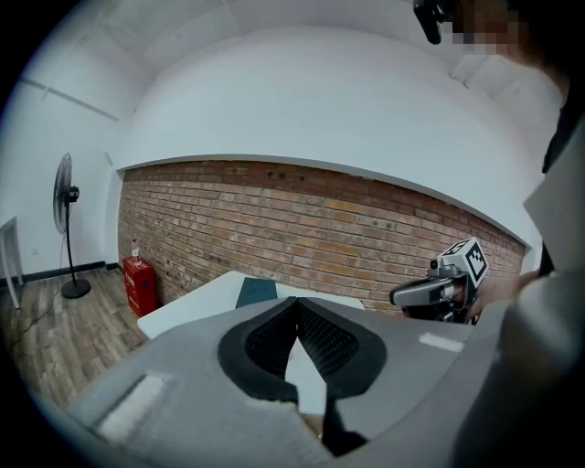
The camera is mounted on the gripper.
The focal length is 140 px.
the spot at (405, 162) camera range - 53 centimeters
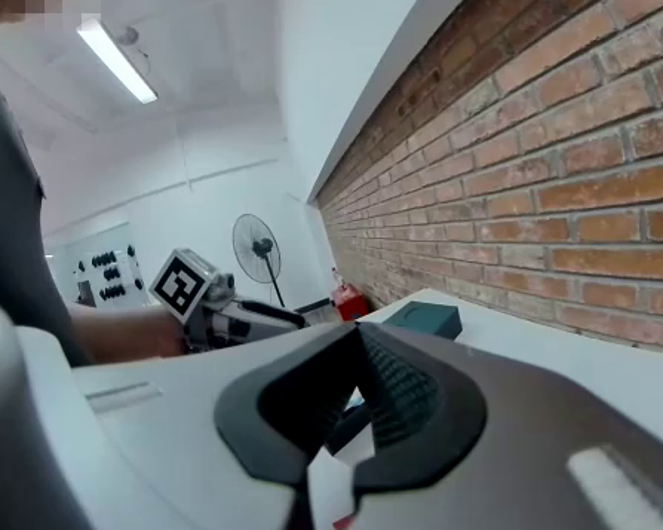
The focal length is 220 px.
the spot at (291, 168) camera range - 281 centimeters
